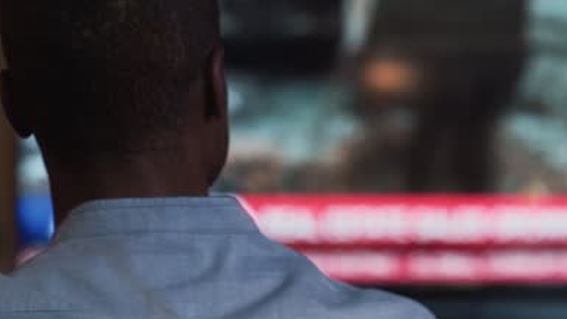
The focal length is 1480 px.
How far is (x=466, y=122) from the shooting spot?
13.1ft

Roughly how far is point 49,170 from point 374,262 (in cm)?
286

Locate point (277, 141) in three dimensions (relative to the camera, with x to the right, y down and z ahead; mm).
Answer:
(-16, -49, 3963)

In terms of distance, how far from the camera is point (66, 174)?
1152 mm

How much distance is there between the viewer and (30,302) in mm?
999

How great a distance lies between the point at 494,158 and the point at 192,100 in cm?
288

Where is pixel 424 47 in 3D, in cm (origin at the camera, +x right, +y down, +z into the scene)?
(38, -30, 396)

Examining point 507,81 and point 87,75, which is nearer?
point 87,75

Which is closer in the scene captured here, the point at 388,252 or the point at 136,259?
the point at 136,259

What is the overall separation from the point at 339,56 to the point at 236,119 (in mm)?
321

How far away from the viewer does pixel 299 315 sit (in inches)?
40.5

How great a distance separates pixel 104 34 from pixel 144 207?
5.5 inches

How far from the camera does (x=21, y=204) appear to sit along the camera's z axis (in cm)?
400

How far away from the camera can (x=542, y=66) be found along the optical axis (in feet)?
12.9

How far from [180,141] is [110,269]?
0.15m

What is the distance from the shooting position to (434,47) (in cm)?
396

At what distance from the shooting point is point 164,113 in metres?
1.15

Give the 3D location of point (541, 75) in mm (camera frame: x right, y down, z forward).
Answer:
(690, -225, 3947)

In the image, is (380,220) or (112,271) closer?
(112,271)

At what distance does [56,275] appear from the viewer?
3.38 feet

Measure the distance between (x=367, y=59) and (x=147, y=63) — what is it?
284 centimetres
